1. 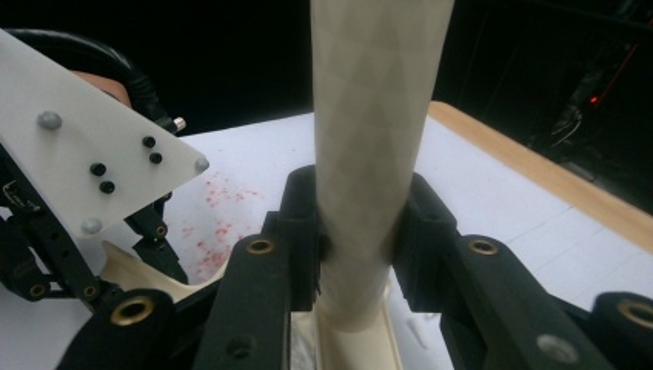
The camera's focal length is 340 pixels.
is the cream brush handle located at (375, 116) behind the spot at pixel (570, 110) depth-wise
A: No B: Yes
A: No
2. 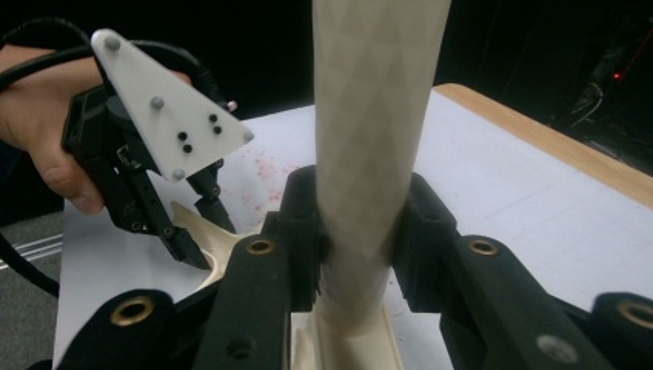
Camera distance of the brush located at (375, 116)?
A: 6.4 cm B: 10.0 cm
A: 6.4 cm
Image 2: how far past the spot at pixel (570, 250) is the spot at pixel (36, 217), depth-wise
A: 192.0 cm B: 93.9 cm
B: 93.9 cm
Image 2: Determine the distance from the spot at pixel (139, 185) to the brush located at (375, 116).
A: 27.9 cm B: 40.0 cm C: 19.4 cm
C: 19.4 cm
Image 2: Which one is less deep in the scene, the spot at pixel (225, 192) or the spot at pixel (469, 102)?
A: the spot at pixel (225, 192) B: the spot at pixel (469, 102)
A: the spot at pixel (225, 192)
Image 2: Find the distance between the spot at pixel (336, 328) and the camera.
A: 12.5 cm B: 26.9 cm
A: 12.5 cm
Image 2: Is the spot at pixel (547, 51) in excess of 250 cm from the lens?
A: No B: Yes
A: No
